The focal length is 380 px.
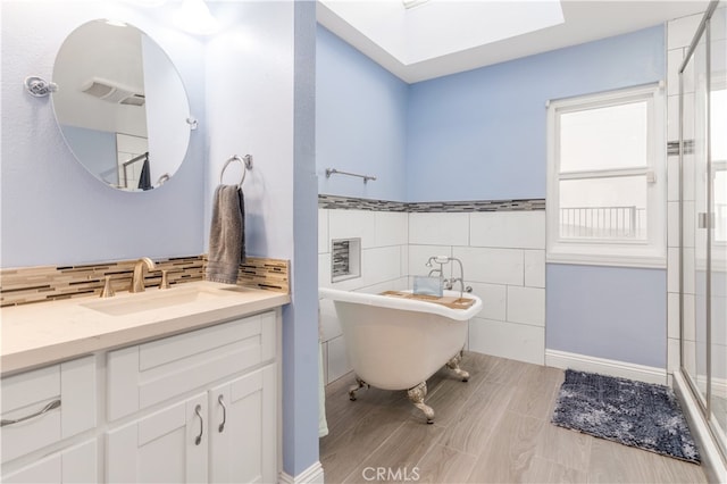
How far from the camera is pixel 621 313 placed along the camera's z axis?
9.12ft

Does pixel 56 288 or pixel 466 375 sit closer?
pixel 56 288

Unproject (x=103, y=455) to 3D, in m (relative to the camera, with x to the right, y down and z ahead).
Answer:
(-0.71, 0.58, 1.04)

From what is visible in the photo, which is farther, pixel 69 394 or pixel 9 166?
pixel 9 166

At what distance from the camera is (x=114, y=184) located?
5.13 feet

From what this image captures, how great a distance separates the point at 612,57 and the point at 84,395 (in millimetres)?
3560

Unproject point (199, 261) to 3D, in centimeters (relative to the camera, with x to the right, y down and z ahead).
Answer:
(-81, 10, 188)

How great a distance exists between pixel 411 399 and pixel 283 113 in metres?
1.74

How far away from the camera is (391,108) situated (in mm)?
3420

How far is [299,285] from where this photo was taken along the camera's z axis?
1.59m

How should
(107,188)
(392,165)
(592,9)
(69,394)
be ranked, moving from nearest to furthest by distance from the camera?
1. (69,394)
2. (107,188)
3. (592,9)
4. (392,165)

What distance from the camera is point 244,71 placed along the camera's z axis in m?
1.72

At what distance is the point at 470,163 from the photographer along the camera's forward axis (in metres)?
3.34

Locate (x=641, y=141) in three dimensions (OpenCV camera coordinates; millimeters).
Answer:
(2042, -739, 2803)

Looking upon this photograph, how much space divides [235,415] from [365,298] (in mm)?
955

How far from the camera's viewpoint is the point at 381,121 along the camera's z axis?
10.7ft

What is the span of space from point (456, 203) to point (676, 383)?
1.98 meters

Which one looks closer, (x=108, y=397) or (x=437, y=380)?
(x=108, y=397)

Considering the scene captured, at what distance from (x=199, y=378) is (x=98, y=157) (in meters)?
0.97

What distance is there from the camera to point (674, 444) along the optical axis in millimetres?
1938

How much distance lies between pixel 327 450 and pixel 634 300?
7.73 ft

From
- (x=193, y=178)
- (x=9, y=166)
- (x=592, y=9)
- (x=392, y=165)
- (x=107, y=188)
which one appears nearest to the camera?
(x=9, y=166)

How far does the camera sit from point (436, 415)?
2307mm
